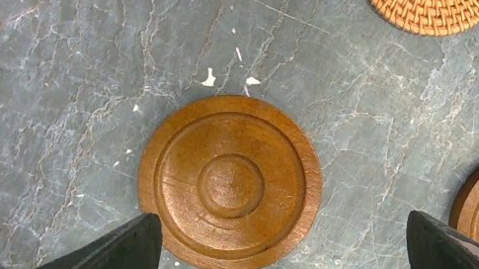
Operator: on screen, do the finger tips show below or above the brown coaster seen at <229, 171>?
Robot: below
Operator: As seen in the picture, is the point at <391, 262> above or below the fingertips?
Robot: below
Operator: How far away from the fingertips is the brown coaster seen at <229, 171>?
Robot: ~4.5 in
